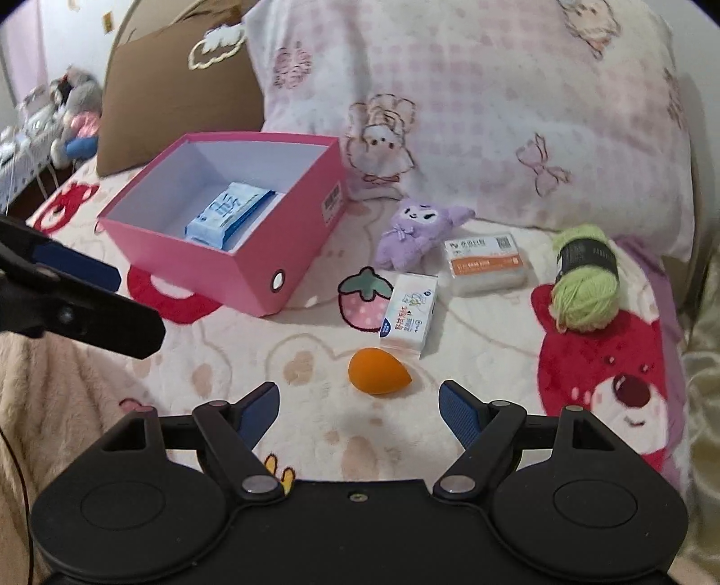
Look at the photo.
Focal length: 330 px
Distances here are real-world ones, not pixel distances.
pixel (318, 382) to pixel (396, 455) dist ... 9.9 cm
pink box position in the image ... (234, 261)
